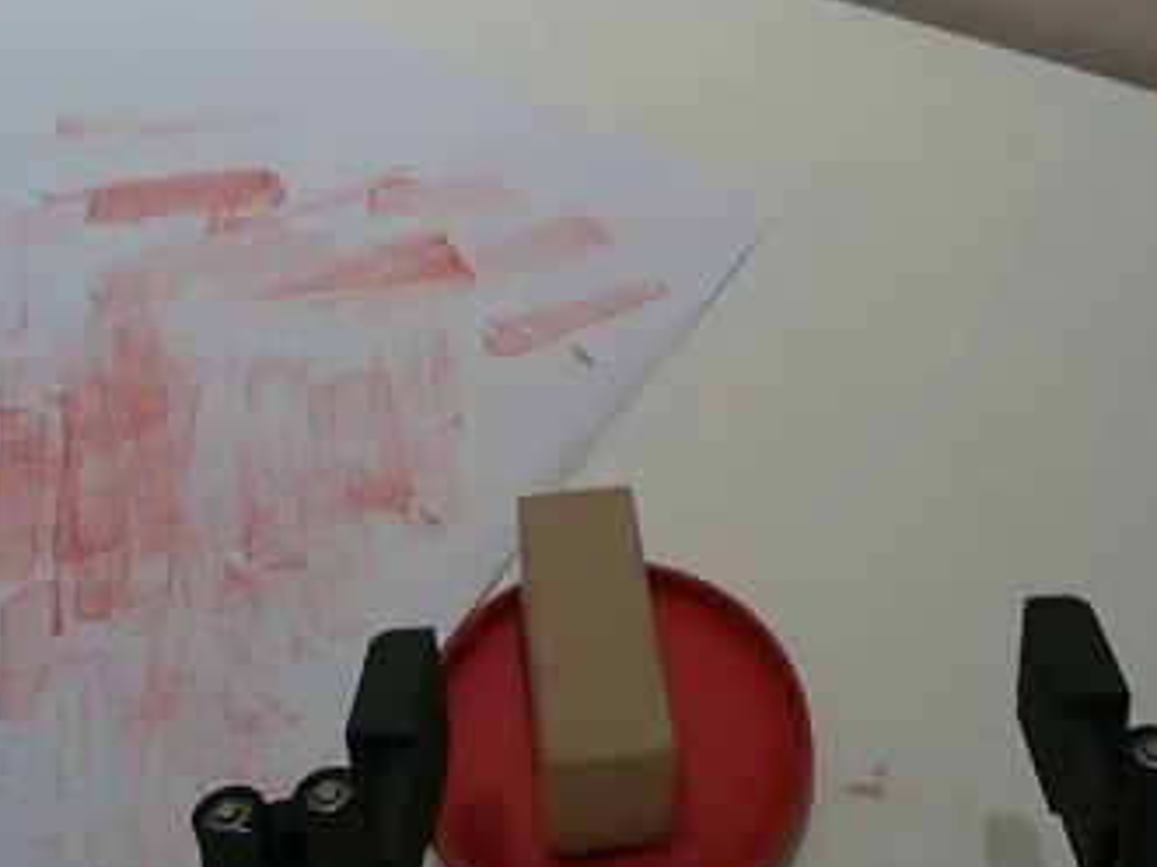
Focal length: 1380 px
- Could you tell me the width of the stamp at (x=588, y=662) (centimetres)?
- Best guess: 1.9 centimetres.
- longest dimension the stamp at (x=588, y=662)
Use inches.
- Looks like 2.2 inches.
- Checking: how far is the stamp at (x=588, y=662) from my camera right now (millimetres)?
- Roughly 204 millimetres.
